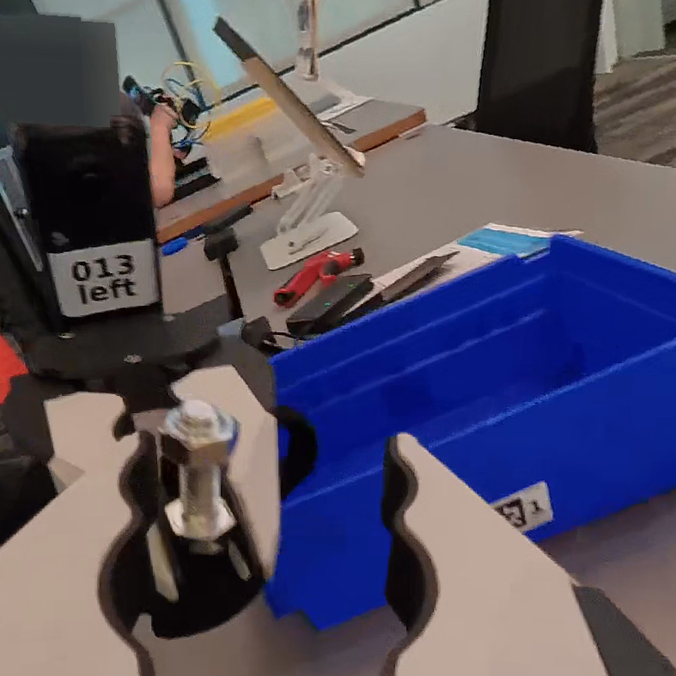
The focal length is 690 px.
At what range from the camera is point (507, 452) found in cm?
37.5

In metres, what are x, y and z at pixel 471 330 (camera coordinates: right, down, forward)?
(0.102, 0.004, 0.576)

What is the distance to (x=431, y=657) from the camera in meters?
0.076

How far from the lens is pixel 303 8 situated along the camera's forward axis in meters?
2.377

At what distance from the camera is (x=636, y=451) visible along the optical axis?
40.1cm

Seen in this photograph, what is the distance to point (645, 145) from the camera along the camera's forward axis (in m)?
3.498

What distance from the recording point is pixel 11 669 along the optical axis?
0.069m

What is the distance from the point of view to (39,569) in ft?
0.282

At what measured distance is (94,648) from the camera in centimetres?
7.3

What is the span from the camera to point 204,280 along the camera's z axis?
4.572ft
